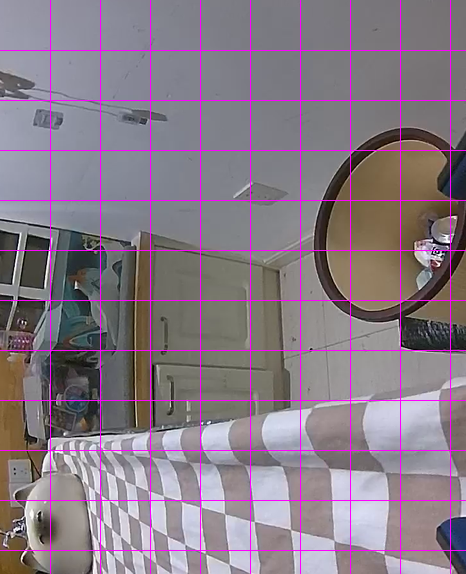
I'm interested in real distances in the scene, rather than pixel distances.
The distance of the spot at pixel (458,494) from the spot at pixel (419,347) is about 0.691 m.
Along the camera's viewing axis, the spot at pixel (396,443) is 0.183 m out.
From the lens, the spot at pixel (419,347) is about 0.806 m away.
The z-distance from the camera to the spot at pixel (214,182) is 1.113 m.
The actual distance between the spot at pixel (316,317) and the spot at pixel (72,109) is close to 0.906 m.
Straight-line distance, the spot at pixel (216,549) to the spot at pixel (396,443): 0.206 m.
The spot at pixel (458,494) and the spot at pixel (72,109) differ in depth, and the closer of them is the spot at pixel (458,494).
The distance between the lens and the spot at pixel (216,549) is 0.320 m.
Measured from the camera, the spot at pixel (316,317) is 1.406 m away.
